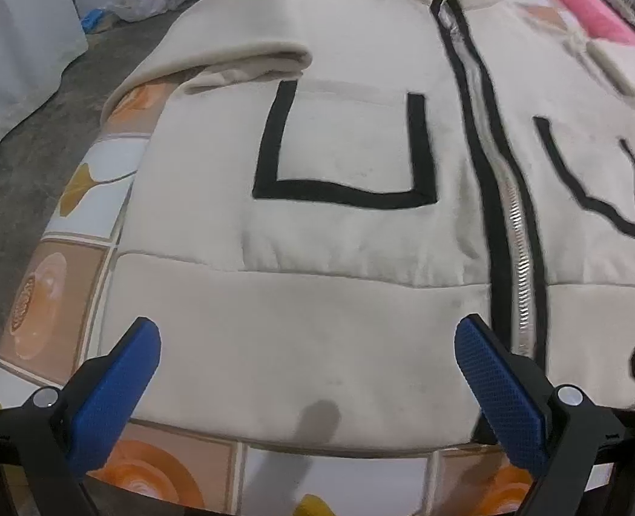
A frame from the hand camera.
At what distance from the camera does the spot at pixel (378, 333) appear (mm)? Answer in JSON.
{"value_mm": 191}

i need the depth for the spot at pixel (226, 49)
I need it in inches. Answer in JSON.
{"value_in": 10.8}

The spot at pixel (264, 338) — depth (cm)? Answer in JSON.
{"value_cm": 18.7}

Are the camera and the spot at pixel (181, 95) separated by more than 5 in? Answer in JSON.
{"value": true}

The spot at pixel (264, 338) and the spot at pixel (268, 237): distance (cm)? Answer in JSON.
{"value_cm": 6.0}

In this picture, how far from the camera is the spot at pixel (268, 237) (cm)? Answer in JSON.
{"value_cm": 21.6}

